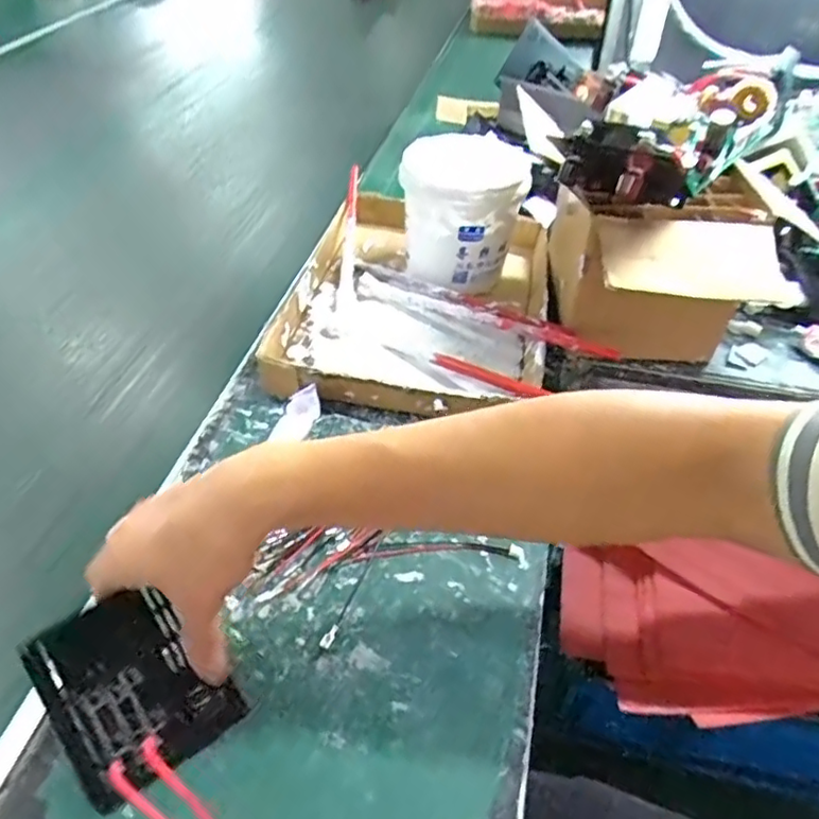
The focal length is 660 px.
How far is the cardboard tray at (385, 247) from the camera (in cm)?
66.3
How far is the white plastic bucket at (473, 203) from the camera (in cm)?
67.9
